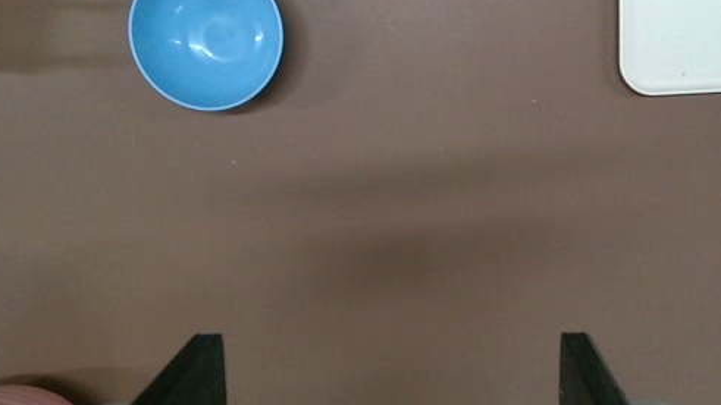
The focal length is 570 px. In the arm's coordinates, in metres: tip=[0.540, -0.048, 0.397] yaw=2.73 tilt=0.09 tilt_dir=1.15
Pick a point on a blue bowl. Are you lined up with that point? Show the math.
Blue bowl: pixel (206, 21)
Where the gripper would land: (420, 121)
Error right in the image ~ -0.197 m
Error up in the image ~ 0.102 m
Image right, in the arm's axes = (cos(yaw), sin(yaw)) = (cos(2.73), sin(2.73)) = (-0.916, 0.400)
Image up, in the arm's axes = (-sin(yaw), cos(yaw)) = (-0.400, -0.916)
Move = error right * image right + error up * image up = -0.197 * (-0.916, 0.400) + 0.102 * (-0.400, -0.916) = (0.140, -0.172) m
Target = tip + move = (0.540, -0.048) + (0.140, -0.172) = (0.680, -0.220) m
Distance to move = sqrt(0.140**2 + (-0.172)**2) = 0.222 m
Lined up (within 0.02 m)? 0.222 >= 0.02, so no
